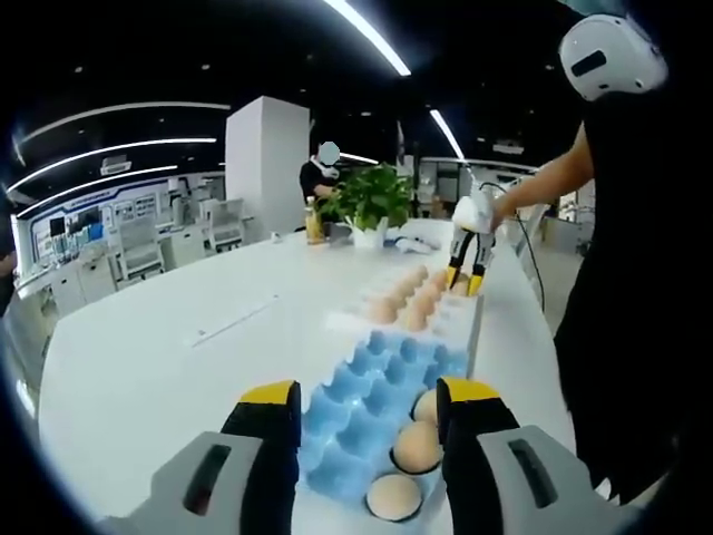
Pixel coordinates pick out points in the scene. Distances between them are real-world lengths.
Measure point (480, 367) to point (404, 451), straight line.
Roughly 20 centimeters

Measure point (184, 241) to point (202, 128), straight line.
Roughly 279 centimeters

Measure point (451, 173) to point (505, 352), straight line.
Roughly 554 centimeters

